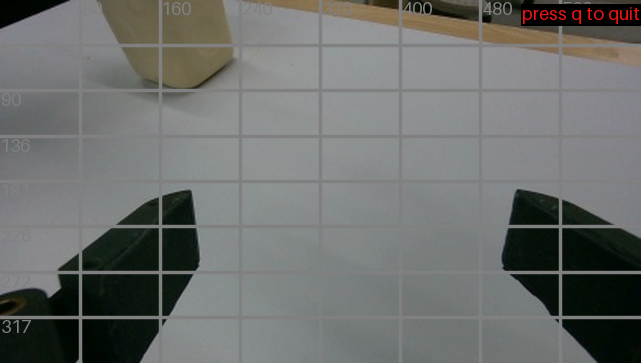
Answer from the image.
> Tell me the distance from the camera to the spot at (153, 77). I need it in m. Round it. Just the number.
0.31
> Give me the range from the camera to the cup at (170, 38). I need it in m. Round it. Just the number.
0.27
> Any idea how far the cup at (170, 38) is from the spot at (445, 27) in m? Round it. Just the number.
0.32
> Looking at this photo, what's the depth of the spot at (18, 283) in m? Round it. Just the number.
0.19
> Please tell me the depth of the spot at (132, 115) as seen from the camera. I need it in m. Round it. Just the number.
0.29
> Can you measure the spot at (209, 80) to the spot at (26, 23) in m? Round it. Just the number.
0.34
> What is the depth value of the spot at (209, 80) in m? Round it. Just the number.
0.32
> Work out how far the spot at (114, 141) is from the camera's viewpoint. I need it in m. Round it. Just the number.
0.27
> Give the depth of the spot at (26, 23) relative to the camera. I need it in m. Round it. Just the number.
0.45
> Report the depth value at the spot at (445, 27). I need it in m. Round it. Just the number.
0.40
